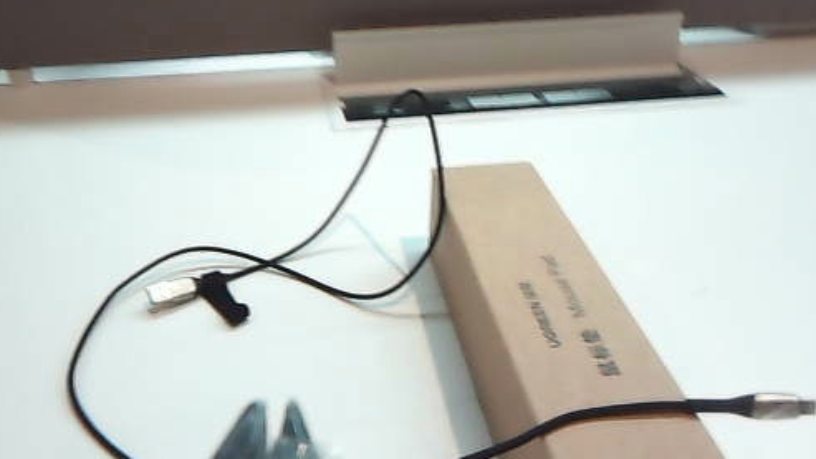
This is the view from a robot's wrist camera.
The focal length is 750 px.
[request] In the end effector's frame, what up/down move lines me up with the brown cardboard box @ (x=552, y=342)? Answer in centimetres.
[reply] down: 16.9
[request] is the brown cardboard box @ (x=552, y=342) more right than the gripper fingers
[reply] Yes
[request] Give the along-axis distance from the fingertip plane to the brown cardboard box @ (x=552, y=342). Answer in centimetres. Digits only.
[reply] 18.7
